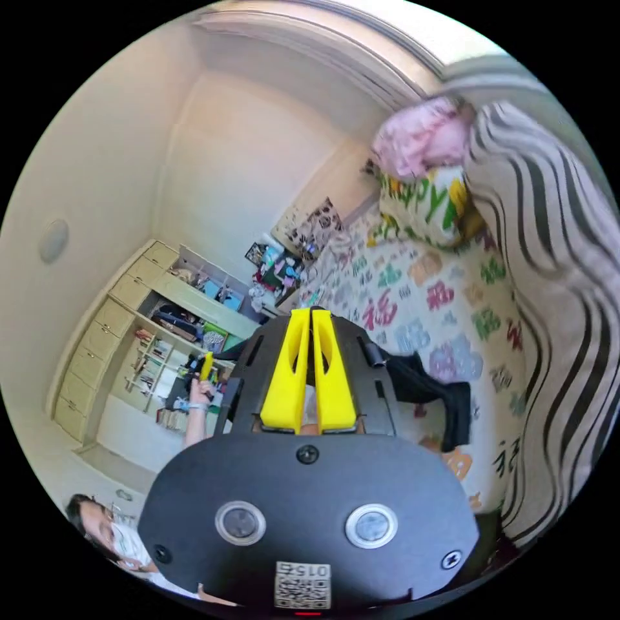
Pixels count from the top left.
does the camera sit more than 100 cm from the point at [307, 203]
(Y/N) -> Y
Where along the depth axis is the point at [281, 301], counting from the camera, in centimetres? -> Approximately 271.1 cm
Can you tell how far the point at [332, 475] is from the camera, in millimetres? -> Approximately 41 mm
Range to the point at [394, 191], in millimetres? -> Approximately 1051 mm
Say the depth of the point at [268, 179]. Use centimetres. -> Approximately 192.4 cm
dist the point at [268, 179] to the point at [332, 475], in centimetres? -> Approximately 266.8 cm
